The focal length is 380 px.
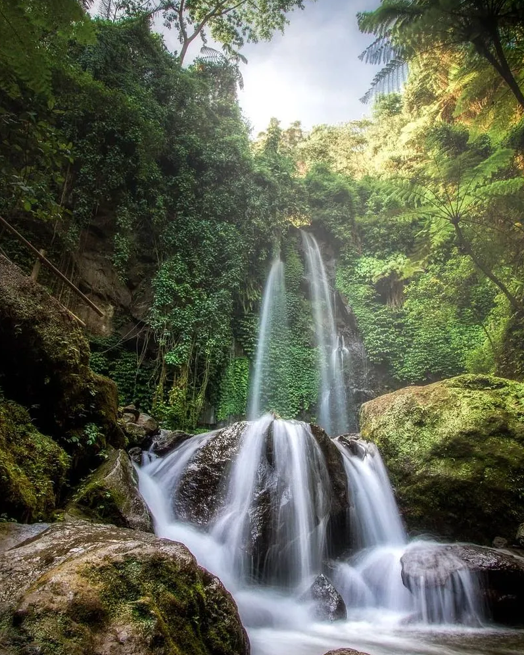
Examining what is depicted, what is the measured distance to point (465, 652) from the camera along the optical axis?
10.9 feet

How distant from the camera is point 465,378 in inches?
285

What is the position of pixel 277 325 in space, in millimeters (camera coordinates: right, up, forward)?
(672, 65, 14982)

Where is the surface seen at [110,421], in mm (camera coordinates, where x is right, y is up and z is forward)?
(-2093, -1322, 5426)

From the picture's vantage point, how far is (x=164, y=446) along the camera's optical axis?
7.68 meters

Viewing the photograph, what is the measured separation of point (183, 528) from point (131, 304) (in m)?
8.20

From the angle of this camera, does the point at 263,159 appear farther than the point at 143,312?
Yes

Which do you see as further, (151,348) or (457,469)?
(151,348)

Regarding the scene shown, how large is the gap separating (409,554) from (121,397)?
339 inches

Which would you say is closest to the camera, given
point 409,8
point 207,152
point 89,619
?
point 89,619

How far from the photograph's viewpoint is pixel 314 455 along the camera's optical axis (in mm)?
6716

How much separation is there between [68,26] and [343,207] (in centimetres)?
1479

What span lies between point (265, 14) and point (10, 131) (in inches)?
573

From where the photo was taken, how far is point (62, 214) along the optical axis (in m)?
11.0

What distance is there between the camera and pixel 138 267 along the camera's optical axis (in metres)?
12.7

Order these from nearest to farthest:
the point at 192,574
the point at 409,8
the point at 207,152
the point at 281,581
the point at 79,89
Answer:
the point at 192,574 → the point at 281,581 → the point at 409,8 → the point at 79,89 → the point at 207,152

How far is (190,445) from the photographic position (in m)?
7.52

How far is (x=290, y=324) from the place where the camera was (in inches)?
608

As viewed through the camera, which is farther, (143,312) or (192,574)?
(143,312)

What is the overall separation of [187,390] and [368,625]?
814 cm

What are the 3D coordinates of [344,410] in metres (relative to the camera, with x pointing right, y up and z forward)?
(3.19, -3.20, 14.05)

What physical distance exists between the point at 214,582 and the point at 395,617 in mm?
3088

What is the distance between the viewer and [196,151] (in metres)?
13.9
